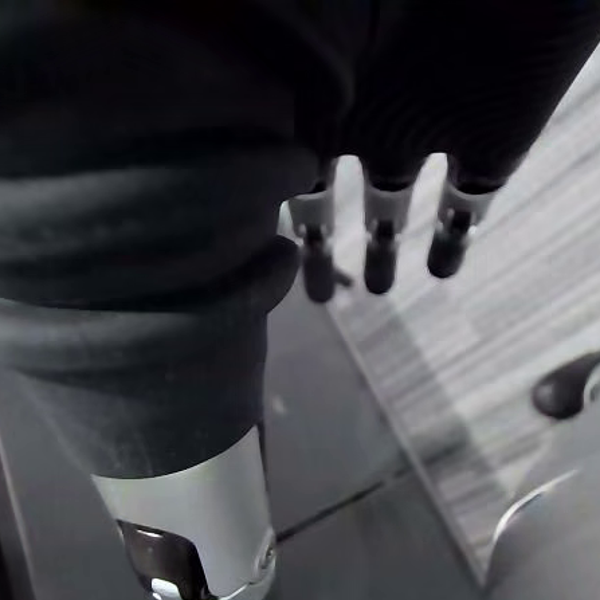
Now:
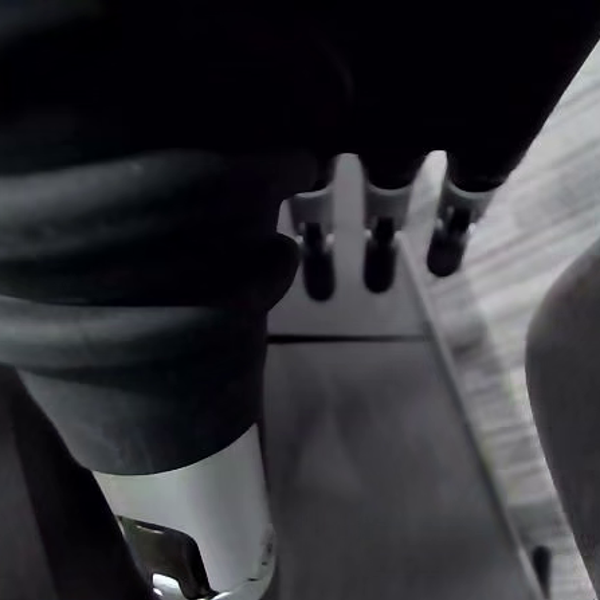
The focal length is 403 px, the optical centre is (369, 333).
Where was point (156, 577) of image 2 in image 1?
on the gripper
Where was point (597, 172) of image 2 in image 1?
[538, 277]
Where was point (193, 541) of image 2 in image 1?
on the gripper
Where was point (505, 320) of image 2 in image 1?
[484, 418]
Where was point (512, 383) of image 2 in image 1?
[503, 483]
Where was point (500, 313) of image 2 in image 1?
[477, 413]
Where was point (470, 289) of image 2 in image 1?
[444, 393]
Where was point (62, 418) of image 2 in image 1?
on the gripper
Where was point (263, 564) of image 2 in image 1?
on the gripper
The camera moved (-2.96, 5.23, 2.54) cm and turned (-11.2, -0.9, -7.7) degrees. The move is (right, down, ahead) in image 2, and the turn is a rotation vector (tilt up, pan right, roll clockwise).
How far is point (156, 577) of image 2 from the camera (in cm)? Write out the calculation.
Match in image 1: it moves with the camera, so can't triangulate
Depth ≈ 7.7 cm
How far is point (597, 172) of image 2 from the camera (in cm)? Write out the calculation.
Match in image 1: (538, 277)
Lens distortion: small
With the camera's turn undone = (538, 277) rotated by (11.2, 0.9, 7.7) degrees = (565, 218)
Shift in y = 218 - 172 = 46 px
Pixels from centre = 218 - 333 = -115 px
Depth = (focal length · move down - pixels from centre · move ahead) / shift = (403 · 5.23 - (-115) · 2.54) / 46 = (2107.69 - (-292.1)) / 46 = 2399.79 / 46 = 52.2 cm
